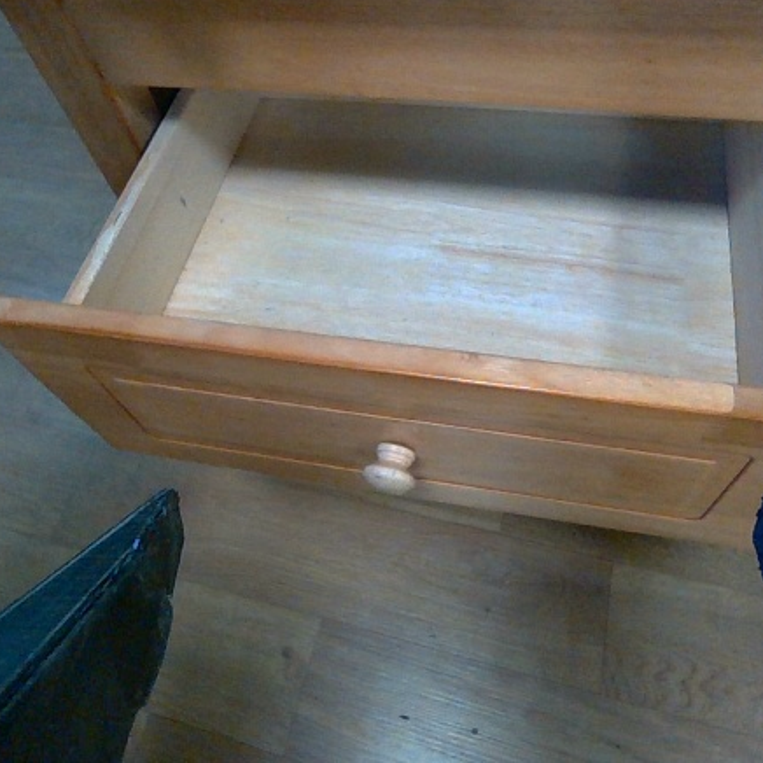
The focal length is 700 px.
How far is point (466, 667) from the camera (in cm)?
58.2
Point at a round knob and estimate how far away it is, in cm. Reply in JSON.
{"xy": [391, 478], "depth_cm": 31.3}
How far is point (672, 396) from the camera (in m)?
0.25
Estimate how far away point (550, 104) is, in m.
0.33
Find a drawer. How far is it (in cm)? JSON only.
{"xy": [555, 303], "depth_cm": 40.8}
